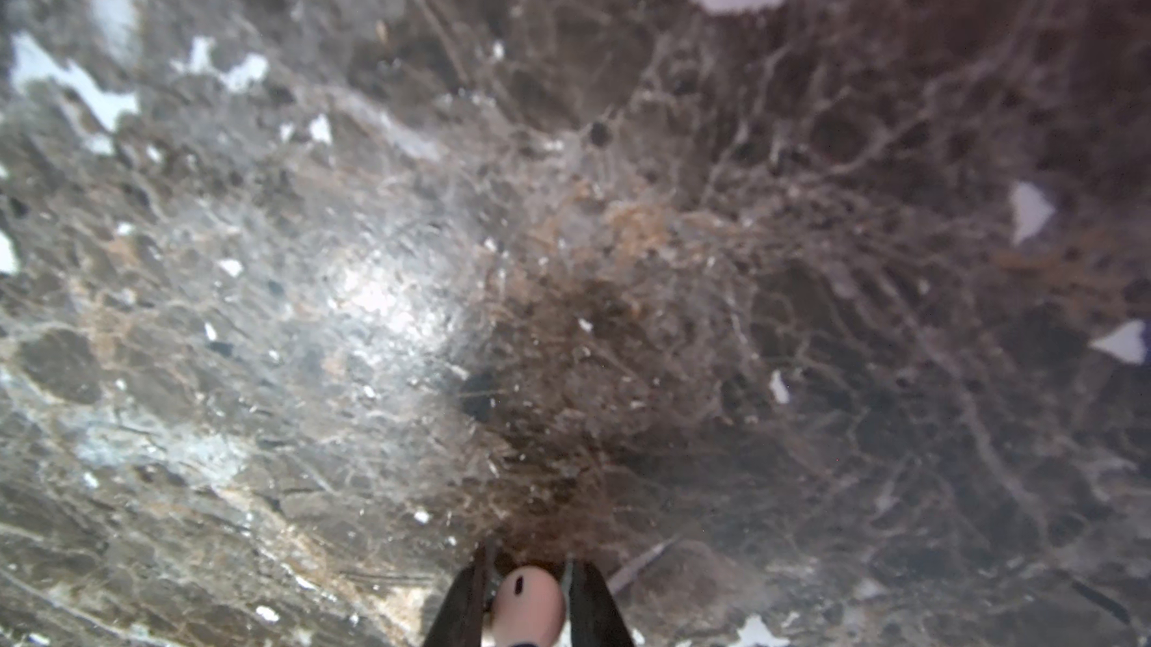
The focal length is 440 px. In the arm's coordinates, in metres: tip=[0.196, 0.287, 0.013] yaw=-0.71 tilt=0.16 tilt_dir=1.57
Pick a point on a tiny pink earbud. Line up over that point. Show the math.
Tiny pink earbud: at (530, 611)
Going straight down, the gripper lands at: (518, 590)
Offset right in the image: about 0.003 m
Offset up in the image: about 0.001 m
Image right, in the arm's axes = (cos(yaw), sin(yaw)) = (cos(-0.71), sin(-0.71)) = (0.758, -0.652)
Image up, in the arm's axes = (-sin(yaw), cos(yaw)) = (0.652, 0.758)
Move = offset right * image right + offset up * image up = 0.003 * (0.758, -0.652) + 0.001 * (0.652, 0.758) = (0.003, -0.001) m
Target = tip + move = (0.196, 0.287) + (0.003, -0.001) = (0.199, 0.286) m
Length of the move = sqrt(0.003^2 + (-0.001)^2) = 0.003 m
Lined up before the move (within 0.02 m)? 0.003 < 0.02, so yes
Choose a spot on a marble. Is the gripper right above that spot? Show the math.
Marble: at (634, 291)
Going straight down, the gripper lands at: (518, 590)
Offset right in the image: about 0.019 m
Offset up in the image: about 0.062 m
Image right, in the arm's axes = (cos(yaw), sin(yaw)) = (cos(-0.71), sin(-0.71)) = (0.758, -0.652)
Image up, in the arm's axes = (-sin(yaw), cos(yaw)) = (0.652, 0.758)
Move = offset right * image right + offset up * image up = 0.019 * (0.758, -0.652) + 0.062 * (0.652, 0.758) = (0.055, 0.035) m
Target = tip + move = (0.196, 0.287) + (0.055, 0.035) = (0.251, 0.322) m
Length of the move = sqrt(0.055^2 + 0.035^2) = 0.065 m
Lined up (within 0.02 m)? 0.065 >= 0.02, so no
